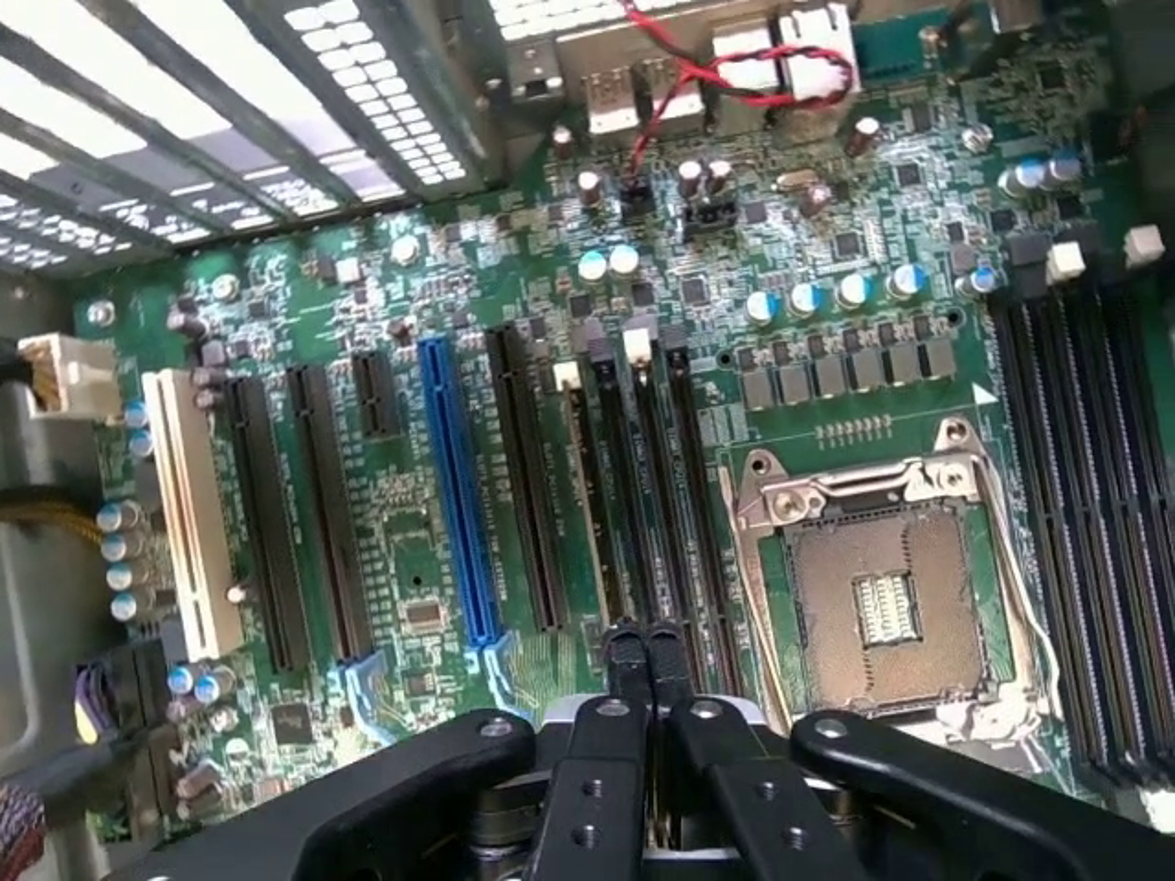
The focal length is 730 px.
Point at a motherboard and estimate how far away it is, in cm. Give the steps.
Location: (450, 439)
Edges: (99, 442), (1045, 403)
Apparent size = sqrt((1045 - 99)**2 + (442 - 403)**2) = 947 px
Physical size ~ 28.5 cm
Distance = focal length * physical size / apparent size = 730 * 28.5 / 947 = 22.0 cm
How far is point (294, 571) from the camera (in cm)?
22.0
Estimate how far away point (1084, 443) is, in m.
0.199
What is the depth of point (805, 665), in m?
0.207
